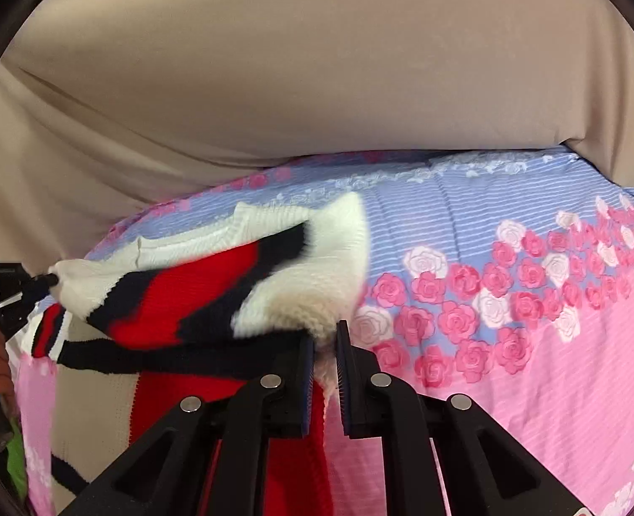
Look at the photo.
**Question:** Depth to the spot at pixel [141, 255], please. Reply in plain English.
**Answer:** The estimated depth of the spot at pixel [141, 255] from the camera is 33.8 cm.

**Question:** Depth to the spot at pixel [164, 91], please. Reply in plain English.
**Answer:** The estimated depth of the spot at pixel [164, 91] from the camera is 22.2 cm.

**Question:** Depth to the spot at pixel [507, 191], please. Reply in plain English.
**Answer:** The estimated depth of the spot at pixel [507, 191] from the camera is 24.7 cm.

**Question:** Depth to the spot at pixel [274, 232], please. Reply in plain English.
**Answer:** The estimated depth of the spot at pixel [274, 232] from the camera is 27.5 cm.

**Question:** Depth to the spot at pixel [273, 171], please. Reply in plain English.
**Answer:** The estimated depth of the spot at pixel [273, 171] from the camera is 42.1 cm.

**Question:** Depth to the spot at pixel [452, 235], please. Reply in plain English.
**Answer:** The estimated depth of the spot at pixel [452, 235] from the camera is 23.0 cm.

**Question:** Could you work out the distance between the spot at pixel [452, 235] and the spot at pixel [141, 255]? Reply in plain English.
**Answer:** The distance of the spot at pixel [452, 235] from the spot at pixel [141, 255] is about 42.1 cm.

